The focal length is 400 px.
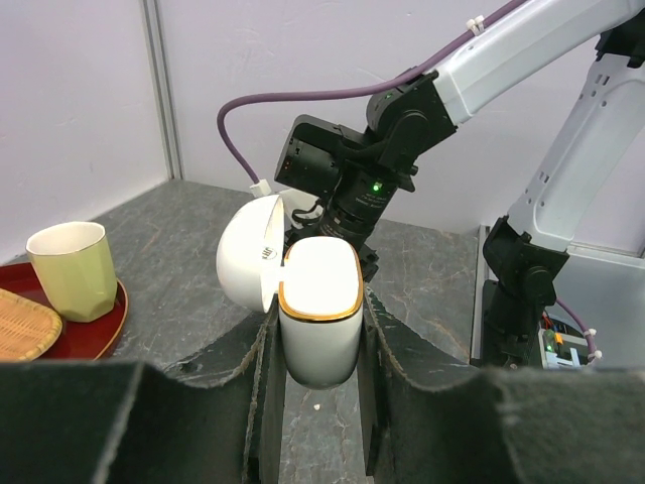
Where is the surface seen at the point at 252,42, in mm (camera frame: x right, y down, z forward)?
(-150, -397, 776)

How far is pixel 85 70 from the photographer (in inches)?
28.08

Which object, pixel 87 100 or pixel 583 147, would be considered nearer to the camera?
pixel 583 147

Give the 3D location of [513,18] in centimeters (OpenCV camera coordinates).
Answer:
(15.5, -18.9, 32.8)

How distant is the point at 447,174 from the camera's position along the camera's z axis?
0.77 meters

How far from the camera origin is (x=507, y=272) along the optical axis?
454 millimetres

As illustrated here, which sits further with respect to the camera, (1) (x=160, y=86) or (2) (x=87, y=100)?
(1) (x=160, y=86)

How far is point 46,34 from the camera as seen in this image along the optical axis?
640mm

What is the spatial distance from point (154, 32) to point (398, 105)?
711 mm

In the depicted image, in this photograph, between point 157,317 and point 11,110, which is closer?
point 157,317

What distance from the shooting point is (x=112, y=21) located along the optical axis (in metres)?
0.74

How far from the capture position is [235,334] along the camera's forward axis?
0.10m

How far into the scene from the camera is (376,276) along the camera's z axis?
2.072 ft

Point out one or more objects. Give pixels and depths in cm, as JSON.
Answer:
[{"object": "case", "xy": [321, 303], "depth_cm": 10.5}]

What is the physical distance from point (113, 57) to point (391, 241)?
64.4 centimetres

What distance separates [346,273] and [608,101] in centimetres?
38.8

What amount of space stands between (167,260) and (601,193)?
756mm

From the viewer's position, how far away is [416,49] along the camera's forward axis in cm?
68.5
